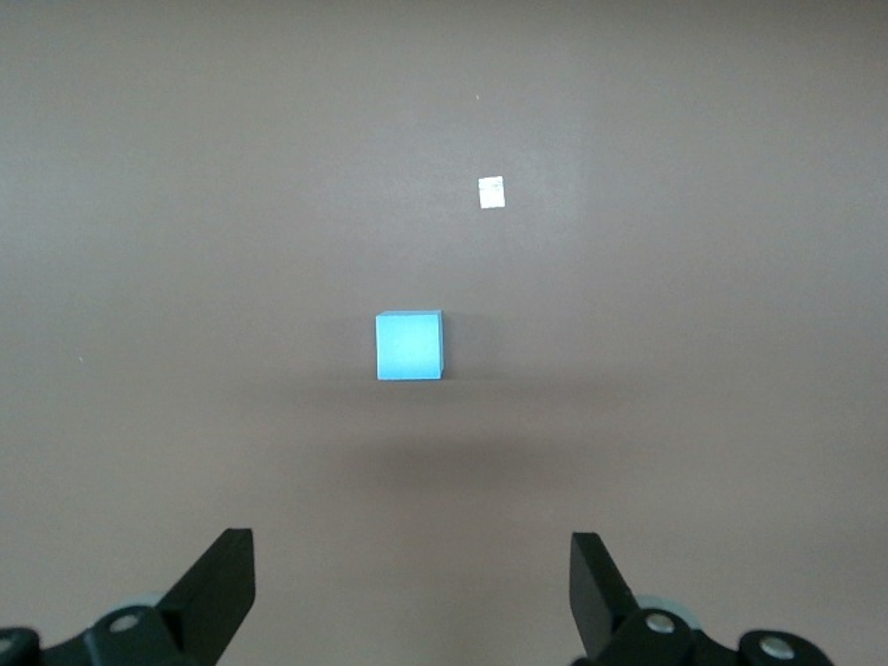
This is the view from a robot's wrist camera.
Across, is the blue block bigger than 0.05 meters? yes
